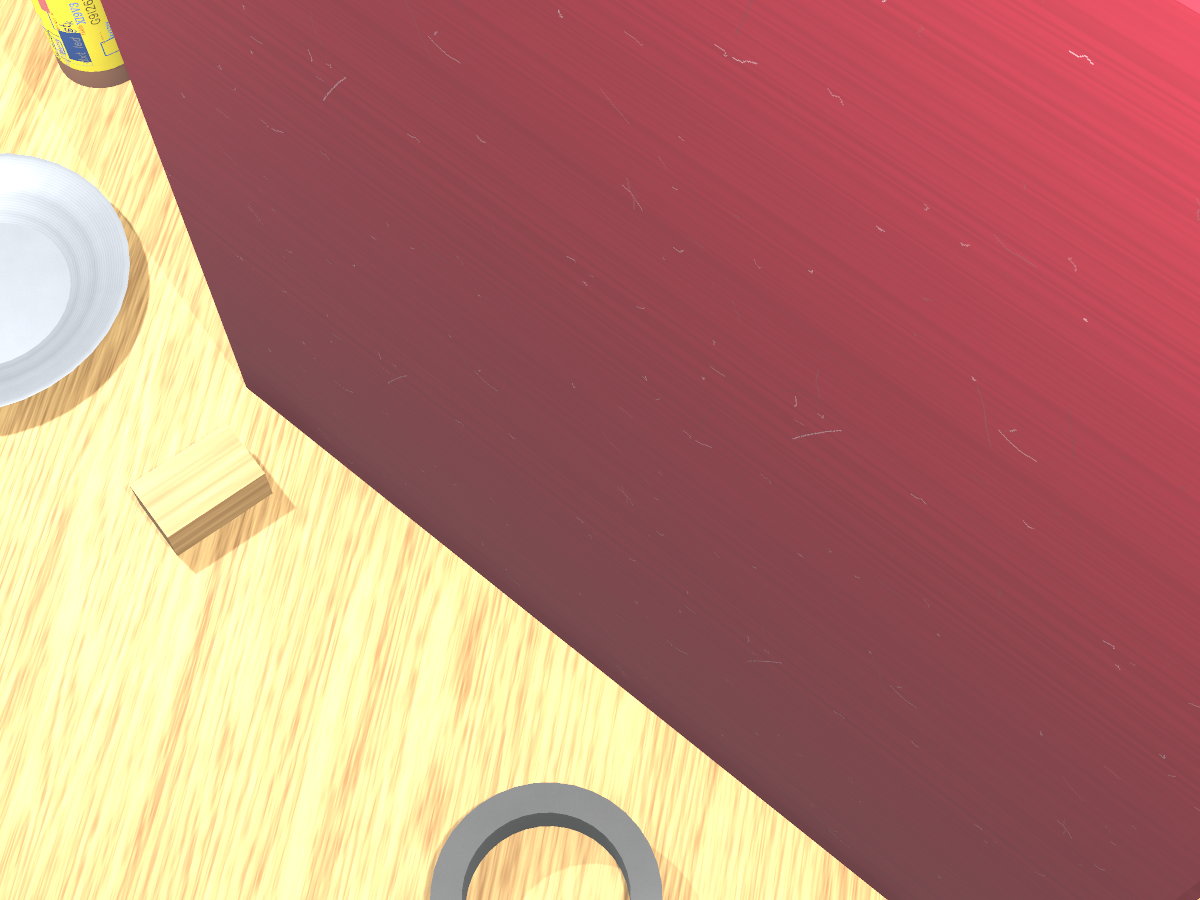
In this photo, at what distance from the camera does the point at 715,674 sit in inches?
29.85

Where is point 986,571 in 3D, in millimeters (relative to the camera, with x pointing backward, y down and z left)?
(-518, 35, -112)

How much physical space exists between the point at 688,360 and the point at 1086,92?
8.75 inches

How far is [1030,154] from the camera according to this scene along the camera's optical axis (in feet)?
1.208

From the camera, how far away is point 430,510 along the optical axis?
0.877 meters

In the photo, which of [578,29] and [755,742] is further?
[755,742]

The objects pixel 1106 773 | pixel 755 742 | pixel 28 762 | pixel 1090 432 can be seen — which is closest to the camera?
pixel 1090 432

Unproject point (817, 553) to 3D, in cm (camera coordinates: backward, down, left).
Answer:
(-59.2, 3.4, -7.2)

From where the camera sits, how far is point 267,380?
0.908 metres

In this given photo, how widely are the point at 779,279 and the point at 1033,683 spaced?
0.163m

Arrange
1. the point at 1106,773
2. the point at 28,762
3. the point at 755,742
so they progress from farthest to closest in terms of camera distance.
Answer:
the point at 28,762 > the point at 755,742 > the point at 1106,773

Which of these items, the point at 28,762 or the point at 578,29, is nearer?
the point at 578,29

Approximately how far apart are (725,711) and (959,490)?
0.314 m

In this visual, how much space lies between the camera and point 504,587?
34.90 inches

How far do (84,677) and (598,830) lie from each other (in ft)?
0.871

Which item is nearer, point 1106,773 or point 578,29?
point 578,29

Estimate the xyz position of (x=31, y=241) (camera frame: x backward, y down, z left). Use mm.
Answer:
(-984, -114, 312)

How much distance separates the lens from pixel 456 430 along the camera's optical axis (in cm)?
75.8

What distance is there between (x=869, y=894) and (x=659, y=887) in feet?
0.330

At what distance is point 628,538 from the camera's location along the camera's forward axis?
0.709 m

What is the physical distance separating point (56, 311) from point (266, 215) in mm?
288

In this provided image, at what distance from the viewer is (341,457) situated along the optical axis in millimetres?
919

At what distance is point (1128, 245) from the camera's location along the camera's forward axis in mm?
368
